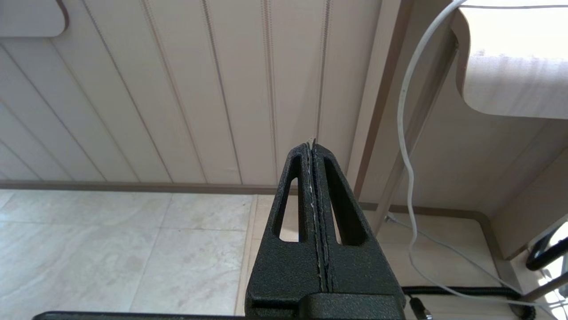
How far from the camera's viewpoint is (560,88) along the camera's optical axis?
8.85 inches

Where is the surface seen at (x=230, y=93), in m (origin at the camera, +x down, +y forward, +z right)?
(-0.173, 0.696, -0.131)

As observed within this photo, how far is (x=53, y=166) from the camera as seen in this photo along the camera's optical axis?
909 millimetres

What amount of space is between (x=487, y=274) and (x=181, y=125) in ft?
3.041

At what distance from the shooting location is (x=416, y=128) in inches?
14.37

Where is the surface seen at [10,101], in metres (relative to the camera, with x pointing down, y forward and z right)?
(-0.162, 0.727, -0.702)

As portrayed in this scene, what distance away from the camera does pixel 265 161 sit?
86.9cm

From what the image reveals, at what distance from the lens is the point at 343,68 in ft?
2.077

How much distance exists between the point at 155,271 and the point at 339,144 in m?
0.626

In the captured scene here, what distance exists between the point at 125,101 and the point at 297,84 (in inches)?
16.96

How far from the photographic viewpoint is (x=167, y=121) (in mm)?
760

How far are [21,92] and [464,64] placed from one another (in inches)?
36.75

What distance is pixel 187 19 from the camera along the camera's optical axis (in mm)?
568

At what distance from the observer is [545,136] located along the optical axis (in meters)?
0.649

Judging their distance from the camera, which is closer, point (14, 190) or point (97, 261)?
point (97, 261)

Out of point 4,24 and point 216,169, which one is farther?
point 216,169

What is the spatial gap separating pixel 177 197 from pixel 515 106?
0.923 m

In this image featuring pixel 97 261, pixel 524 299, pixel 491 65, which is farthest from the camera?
pixel 97 261

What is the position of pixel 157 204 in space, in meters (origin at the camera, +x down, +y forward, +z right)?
(0.130, 0.942, -0.420)

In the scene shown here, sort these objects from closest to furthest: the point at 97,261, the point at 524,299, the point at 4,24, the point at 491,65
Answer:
1. the point at 491,65
2. the point at 4,24
3. the point at 524,299
4. the point at 97,261

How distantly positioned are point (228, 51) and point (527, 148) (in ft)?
2.430

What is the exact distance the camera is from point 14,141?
0.832m
